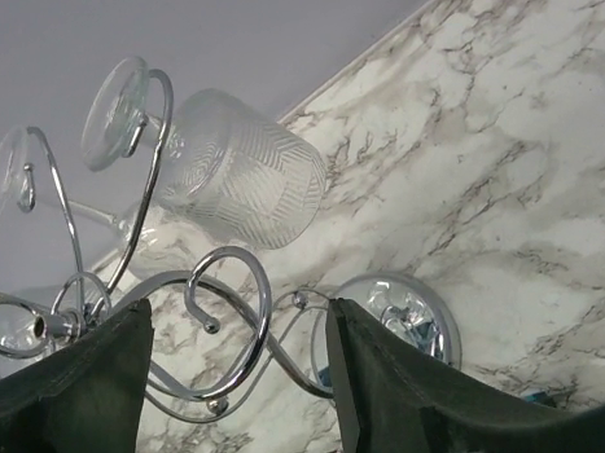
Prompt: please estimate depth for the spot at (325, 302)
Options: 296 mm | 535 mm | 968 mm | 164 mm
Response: 535 mm

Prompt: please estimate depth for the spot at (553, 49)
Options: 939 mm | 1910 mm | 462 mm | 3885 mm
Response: 462 mm

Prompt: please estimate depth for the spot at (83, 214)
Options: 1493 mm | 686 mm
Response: 686 mm

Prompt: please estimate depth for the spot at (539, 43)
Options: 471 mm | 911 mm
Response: 471 mm

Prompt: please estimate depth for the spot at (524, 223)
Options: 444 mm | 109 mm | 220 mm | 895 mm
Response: 444 mm

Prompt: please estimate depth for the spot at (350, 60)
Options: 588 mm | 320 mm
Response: 588 mm

